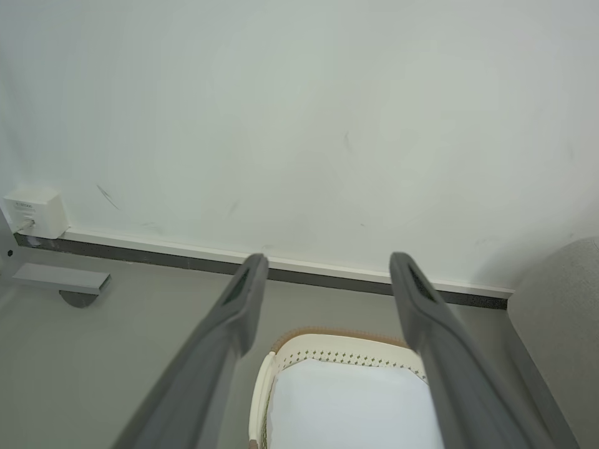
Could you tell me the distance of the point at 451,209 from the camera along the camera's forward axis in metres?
0.631

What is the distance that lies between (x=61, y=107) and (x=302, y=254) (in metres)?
0.538

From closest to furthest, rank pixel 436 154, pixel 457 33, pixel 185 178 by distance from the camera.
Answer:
1. pixel 457 33
2. pixel 436 154
3. pixel 185 178

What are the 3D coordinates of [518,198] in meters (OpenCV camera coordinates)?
(0.460, -0.055, 0.605)

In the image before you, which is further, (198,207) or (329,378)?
(198,207)

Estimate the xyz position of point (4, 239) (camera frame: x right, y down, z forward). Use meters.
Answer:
(-0.524, 0.027, 0.553)

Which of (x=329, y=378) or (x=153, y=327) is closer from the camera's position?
(x=329, y=378)

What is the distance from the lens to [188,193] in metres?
0.647

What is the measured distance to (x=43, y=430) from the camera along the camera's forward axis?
447 millimetres

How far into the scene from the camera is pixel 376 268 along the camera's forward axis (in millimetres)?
734

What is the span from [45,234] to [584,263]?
3.454 ft

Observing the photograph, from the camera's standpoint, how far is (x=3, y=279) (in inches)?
22.76

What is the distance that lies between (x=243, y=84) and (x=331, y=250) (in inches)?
15.26

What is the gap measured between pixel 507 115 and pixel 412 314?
0.598 metres

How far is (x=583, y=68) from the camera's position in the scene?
0.467m

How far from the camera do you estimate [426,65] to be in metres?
0.489

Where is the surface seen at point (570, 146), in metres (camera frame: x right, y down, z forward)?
(0.517, -0.151, 0.538)

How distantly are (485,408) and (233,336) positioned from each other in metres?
0.059

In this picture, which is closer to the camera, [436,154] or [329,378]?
[329,378]

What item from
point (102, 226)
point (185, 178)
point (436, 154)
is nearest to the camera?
point (436, 154)

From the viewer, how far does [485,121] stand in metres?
0.529

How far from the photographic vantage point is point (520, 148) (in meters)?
0.549

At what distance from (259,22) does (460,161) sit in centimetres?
42.7
